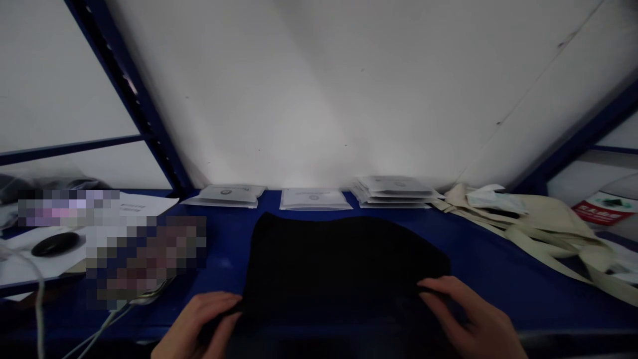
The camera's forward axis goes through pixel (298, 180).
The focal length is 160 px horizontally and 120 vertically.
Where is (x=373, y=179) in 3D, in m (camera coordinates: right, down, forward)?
(0.235, -0.004, 0.492)

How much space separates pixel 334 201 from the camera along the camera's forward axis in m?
0.465

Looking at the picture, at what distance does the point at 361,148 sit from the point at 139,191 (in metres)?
0.761

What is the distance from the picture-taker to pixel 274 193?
1.641 feet

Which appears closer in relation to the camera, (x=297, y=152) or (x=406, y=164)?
(x=297, y=152)

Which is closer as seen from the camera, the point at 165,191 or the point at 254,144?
the point at 254,144

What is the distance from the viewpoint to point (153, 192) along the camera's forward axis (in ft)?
1.752

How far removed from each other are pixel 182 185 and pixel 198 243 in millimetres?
294

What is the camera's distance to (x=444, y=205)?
17.78 inches

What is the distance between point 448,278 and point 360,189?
1.030 ft

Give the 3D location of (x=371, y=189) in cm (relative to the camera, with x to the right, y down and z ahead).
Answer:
(20.6, 3.5, 44.1)

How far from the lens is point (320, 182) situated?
530 mm

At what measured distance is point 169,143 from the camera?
44.0cm

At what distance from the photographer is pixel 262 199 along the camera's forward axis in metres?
0.462

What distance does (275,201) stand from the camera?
45.3cm

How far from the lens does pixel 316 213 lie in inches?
16.00

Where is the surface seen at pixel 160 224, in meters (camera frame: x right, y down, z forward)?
(-0.317, 0.132, 0.360)

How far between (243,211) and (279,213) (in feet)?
0.311

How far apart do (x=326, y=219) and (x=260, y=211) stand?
0.559 ft

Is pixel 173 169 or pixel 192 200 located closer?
pixel 192 200

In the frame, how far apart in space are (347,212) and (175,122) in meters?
0.549
